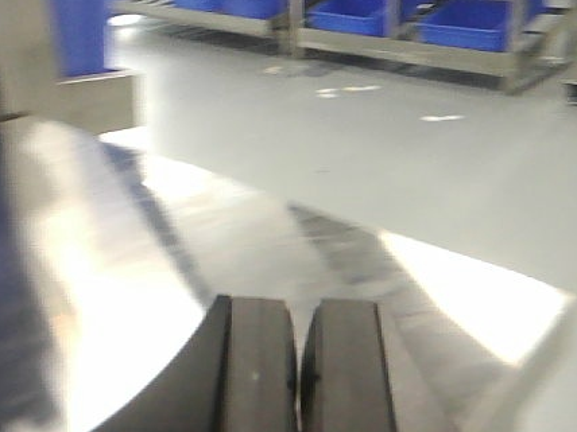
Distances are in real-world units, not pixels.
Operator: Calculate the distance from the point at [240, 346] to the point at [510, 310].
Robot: 309 millimetres
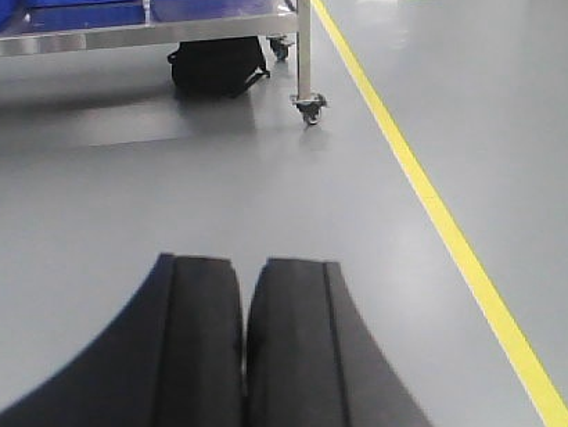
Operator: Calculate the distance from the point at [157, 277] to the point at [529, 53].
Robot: 2940 millimetres
